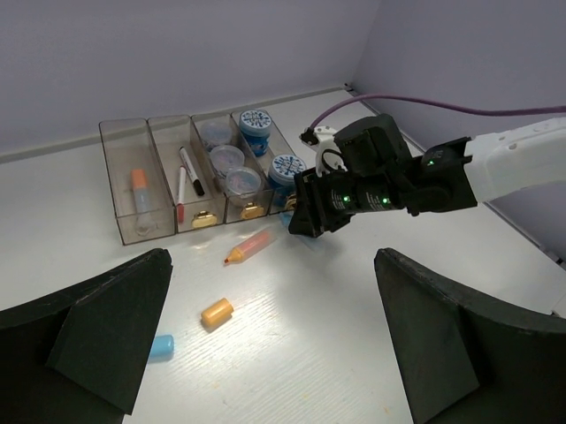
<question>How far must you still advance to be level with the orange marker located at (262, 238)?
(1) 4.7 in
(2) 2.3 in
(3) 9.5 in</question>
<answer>(3)</answer>
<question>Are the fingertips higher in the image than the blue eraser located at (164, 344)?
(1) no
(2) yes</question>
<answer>(2)</answer>
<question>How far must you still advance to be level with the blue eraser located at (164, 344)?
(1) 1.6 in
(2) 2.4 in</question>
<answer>(2)</answer>
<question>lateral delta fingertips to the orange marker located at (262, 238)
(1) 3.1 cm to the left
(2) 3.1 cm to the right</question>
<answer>(1)</answer>
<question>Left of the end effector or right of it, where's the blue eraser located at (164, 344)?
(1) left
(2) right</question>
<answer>(1)</answer>
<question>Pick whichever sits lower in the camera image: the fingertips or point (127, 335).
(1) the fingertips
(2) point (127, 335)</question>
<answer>(2)</answer>
